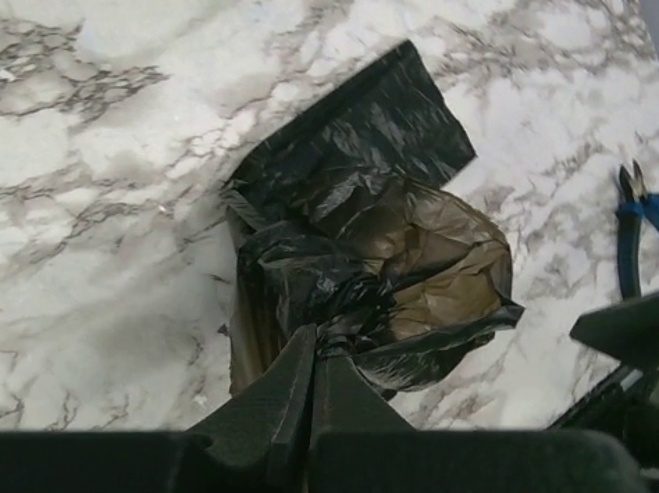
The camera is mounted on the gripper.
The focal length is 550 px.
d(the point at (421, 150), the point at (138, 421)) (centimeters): 28.9
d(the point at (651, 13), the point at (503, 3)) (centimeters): 24.4
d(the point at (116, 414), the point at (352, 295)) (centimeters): 20.2
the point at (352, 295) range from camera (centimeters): 19.4
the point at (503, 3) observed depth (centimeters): 51.9
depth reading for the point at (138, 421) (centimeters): 32.6
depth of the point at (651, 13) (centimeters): 63.3
